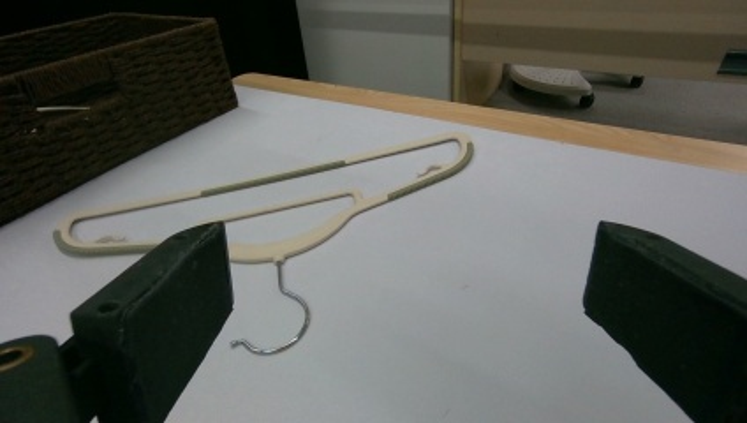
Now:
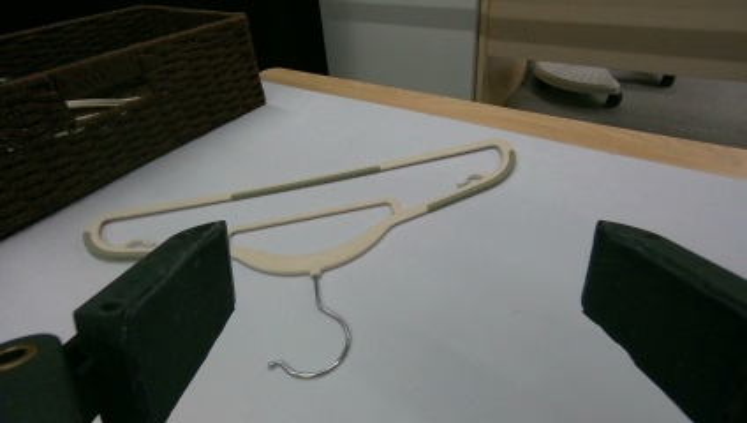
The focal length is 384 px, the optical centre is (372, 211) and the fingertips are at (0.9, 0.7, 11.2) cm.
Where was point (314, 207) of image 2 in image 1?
[280, 200]
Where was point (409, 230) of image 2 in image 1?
[371, 217]
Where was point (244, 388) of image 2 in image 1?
[207, 366]
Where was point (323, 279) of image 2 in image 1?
[286, 265]
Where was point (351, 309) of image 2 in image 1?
[313, 293]
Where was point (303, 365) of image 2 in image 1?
[264, 343]
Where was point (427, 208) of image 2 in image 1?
[387, 197]
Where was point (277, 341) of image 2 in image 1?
[240, 322]
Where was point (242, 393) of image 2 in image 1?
[205, 371]
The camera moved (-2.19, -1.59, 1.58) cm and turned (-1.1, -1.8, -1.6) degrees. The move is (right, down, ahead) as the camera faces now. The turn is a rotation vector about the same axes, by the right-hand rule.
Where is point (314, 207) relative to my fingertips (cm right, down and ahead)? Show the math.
Same point in image 1: (280, 200)
Lens distortion: small
Without the rotation = (280, 200) rotated by (1.1, 1.8, 1.6) degrees = (293, 190)
Disparity in x = 293 − 314 = -21 px
Pixels from centre = 293 − 372 = -79 px
Depth = (focal length × move right − pixels from centre × move ahead) / disparity = (384 × (-2.19) − (-79) × 1.58) / (-21) = (-840.96 − (-124.82)) / (-21) = -716.14 / (-21) = 34.1 cm
Right of the camera = (x − centre x) × depth / focal length = (314 − 372) × 34.1 / 384 = -5.2 cm
Down from the camera = (y − centre y) × depth / focal length = (207 − 211) × 34.1 / 384 = -0.4 cm
From the fingertips = (right, down, depth) − fingertips = (-5.2, -0.4, 34.1) − (0.9, 0.7, 11.2) = (-6.1, -1.1, 22.9) cm
Is that point where the fingertips would close? no
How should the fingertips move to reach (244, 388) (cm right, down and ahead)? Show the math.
Same point in image 1: (207, 366)
Lens distortion: small
Without the rotation = (207, 366) rotated by (1.1, 1.8, 1.6) degrees = (218, 351)
Disparity in y = 351 − 388 = -37 px
Pixels from centre = 351 − 211 = 140 px
Depth = (focal length × move down − pixels from centre × move ahead) / disparity = (384 × (-1.59) − 140 × 1.58) / (-37) = (-610.56 − 221.2) / (-37) = -831.76 / (-37) = 22.5 cm
Right of the camera ≈ -7.6 cm
Down from the camera ≈ 10.5 cm
From the fingertips = (right, down, depth) − fingertips = (-7.6, 10.5, 22.5) − (0.9, 0.7, 11.2) = (-8.5, 9.8, 11.3) cm
Is that point where the fingertips would close? no
